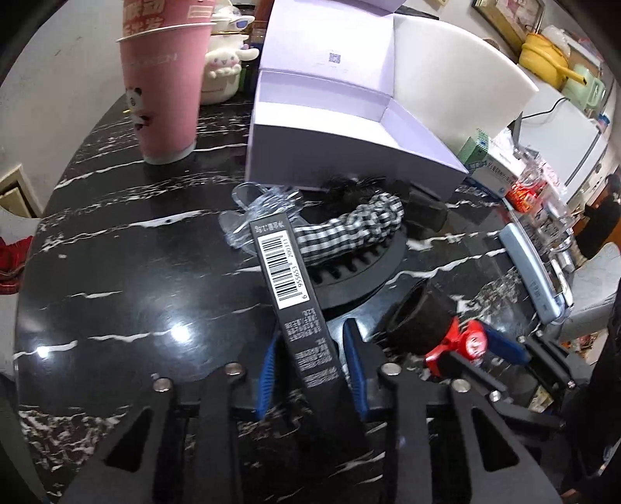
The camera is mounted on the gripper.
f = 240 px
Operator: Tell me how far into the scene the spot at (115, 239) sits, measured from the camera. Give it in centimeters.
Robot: 13.2 cm
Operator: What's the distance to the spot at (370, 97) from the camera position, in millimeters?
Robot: 316 mm
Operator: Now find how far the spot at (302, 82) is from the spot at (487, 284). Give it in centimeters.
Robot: 36.6 cm
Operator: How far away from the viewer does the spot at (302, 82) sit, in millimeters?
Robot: 285 mm
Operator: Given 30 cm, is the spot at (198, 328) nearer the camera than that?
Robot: yes
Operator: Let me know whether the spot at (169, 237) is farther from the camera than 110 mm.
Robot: yes
